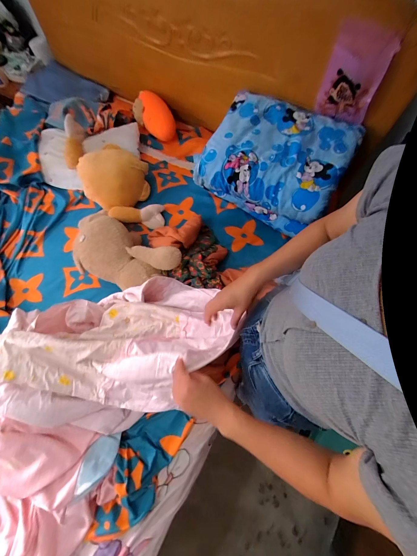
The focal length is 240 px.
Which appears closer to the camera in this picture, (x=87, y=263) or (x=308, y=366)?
(x=308, y=366)

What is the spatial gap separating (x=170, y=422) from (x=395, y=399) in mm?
775

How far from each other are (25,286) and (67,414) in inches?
23.53

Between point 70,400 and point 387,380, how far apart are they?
2.581 ft

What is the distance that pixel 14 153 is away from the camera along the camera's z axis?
3.944ft

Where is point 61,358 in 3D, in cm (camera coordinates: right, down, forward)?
(-40.5, 22.3, 65.0)

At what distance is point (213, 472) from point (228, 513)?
21.8 centimetres

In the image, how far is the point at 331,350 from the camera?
0.256 m

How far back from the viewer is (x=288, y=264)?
471 millimetres

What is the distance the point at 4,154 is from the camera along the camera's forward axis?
1207 mm

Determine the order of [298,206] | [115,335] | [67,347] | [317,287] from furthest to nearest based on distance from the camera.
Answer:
[298,206], [115,335], [67,347], [317,287]

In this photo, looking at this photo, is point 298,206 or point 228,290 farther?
point 298,206

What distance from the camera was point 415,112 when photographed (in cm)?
93.2

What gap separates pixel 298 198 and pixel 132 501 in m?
1.082

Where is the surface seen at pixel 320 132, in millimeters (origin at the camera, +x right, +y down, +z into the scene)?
(422, -547, 890)

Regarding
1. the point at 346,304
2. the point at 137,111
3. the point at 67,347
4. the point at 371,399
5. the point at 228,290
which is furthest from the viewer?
the point at 137,111

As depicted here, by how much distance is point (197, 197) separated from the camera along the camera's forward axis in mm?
1103

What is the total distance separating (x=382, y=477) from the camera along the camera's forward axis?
0.204m

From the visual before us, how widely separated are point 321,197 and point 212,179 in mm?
395

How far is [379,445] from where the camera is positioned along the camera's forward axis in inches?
7.98

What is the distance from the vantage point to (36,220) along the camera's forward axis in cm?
111.2

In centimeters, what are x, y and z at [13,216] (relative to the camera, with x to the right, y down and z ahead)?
(-93.4, -29.4, 113.0)

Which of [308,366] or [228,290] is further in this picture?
[228,290]
